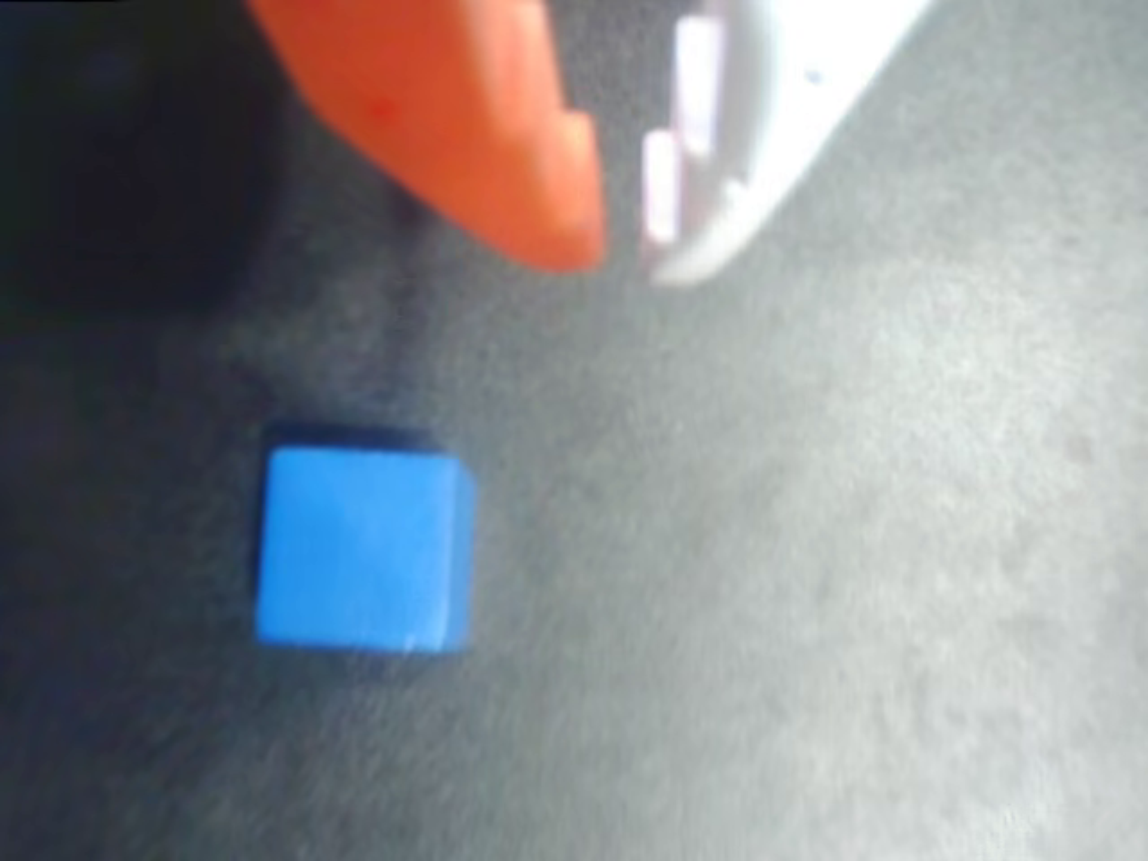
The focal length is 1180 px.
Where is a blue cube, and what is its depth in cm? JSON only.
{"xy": [365, 547], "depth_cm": 19.5}
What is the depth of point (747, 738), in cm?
21.7
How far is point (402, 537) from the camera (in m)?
0.20
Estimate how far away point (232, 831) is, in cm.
21.3
